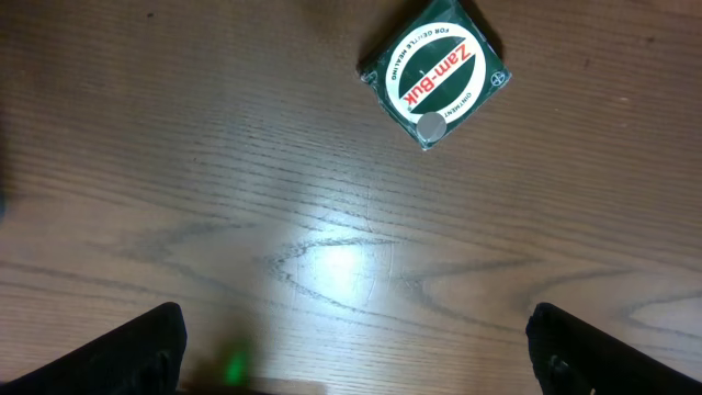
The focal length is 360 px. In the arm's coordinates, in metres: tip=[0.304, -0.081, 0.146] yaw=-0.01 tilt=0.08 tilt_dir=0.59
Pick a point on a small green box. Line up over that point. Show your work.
Small green box: pixel (434, 76)
Spot straight below the gripper: (338, 153)
Gap right in the picture ~ 0.052 m
Gap up in the picture ~ 0.054 m
Picture right, in the arm's axes = (cos(yaw), sin(yaw)) = (cos(-0.01), sin(-0.01)) = (1.000, -0.010)
Picture up, in the arm's axes = (-sin(yaw), cos(yaw)) = (0.010, 1.000)
Move = gap right * picture right + gap up * picture up = 0.052 * (1.000, -0.010) + 0.054 * (0.010, 1.000) = (0.053, 0.053) m
Target = tip + move = (0.304, -0.081) + (0.053, 0.053) = (0.357, -0.028) m
Length of the move = sqrt(0.053**2 + 0.053**2) = 0.075 m
Lined up before the move (within 0.02 m)? 0.075 >= 0.02, so no
